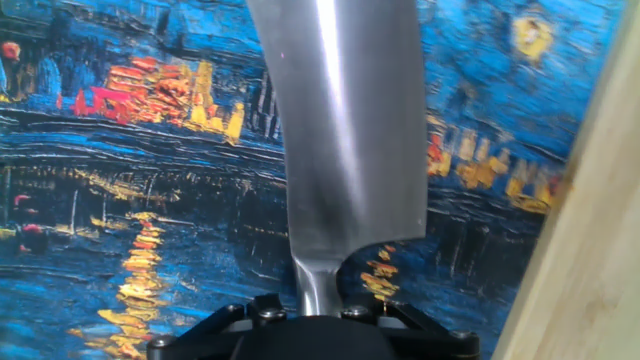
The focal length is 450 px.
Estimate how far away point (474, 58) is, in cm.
24.5
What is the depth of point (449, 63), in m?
0.246
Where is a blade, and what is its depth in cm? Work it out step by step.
Pixel: (341, 44)
Edges: (285, 158), (425, 135)
Apparent size = √((425 − 285)² + (158 − 135)²) = 142 px
Physical size ≈ 8.0 cm
Depth = focal length × physical size / apparent size = 450 × 8.0 / 142 = 25.4 cm
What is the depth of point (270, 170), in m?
0.250
